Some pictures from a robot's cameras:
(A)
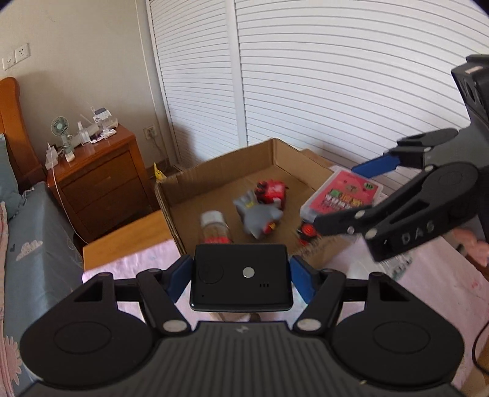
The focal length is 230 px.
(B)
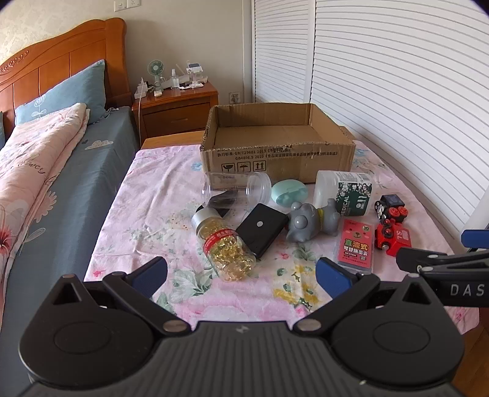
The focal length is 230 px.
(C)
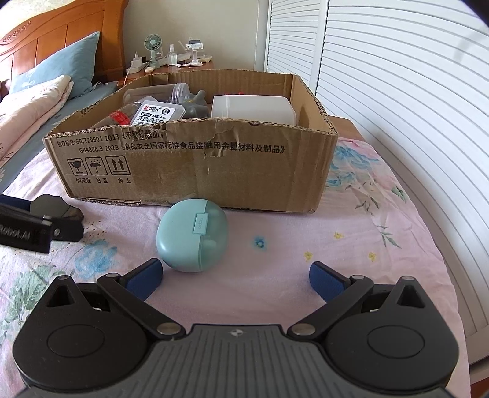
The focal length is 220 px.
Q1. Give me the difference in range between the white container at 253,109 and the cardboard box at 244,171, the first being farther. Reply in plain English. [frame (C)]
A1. by 1.9 inches

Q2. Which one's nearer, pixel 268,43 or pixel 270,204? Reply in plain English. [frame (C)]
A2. The closer one is pixel 270,204.

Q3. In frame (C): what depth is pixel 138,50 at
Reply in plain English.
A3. I'd say 40.6 inches.

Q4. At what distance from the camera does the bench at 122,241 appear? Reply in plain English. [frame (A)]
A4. That's 14.5 inches.

